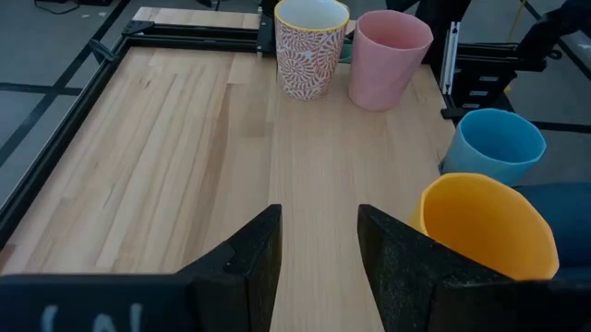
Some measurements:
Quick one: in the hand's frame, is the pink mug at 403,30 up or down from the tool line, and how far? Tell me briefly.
The gripper should go 9.2 centimeters up.
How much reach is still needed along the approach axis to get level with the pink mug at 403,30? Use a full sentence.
The forward offset of the pink mug at 403,30 from the gripper's fingertips along the tool axis is 32.1 centimeters.
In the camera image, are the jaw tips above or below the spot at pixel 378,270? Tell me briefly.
The jaw tips appear above the spot at pixel 378,270 in the camera image.
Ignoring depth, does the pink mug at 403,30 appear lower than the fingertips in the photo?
No.
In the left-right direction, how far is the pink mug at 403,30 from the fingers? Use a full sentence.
The side offset from the fingertips to the pink mug at 403,30 works out to 12.4 centimeters right.
